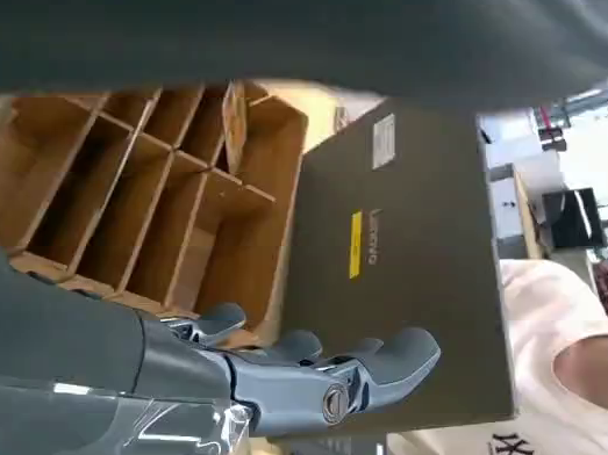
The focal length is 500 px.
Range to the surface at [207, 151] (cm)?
34.4 cm

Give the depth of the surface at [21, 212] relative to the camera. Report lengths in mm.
262 mm

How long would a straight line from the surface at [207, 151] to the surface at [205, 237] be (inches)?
2.7 in

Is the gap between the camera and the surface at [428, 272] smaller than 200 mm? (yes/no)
No

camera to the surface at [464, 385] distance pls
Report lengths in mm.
347 mm

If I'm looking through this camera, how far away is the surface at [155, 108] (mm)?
356 mm

